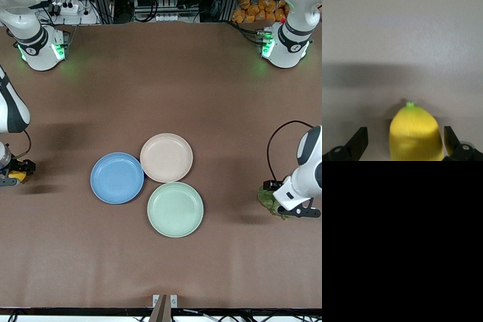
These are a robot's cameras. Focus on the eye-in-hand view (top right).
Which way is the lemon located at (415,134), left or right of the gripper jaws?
Right
